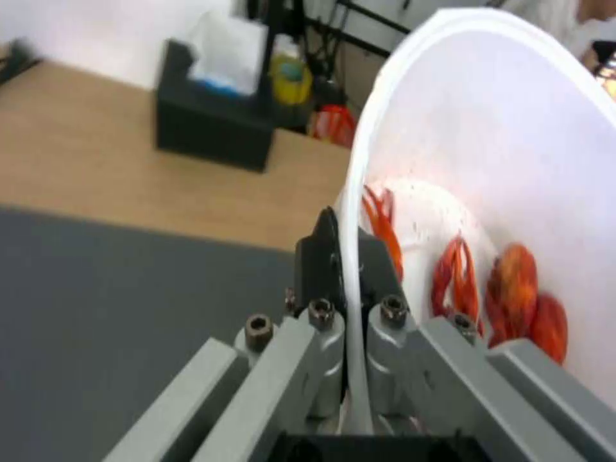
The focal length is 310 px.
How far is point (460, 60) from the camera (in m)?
0.17
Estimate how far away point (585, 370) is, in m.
0.18
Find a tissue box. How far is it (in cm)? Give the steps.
Position in the image: (204, 122)
Endpoints: (156, 92), (273, 118)
Size in pixels = sqrt((273 - 156)^2 + (118 - 92)^2) = 120 px
Real size: about 19.1 cm
Distance = focal length * real size / size in pixels = 310 * 19.1 / 120 = 49.3 cm
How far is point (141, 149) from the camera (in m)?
0.54
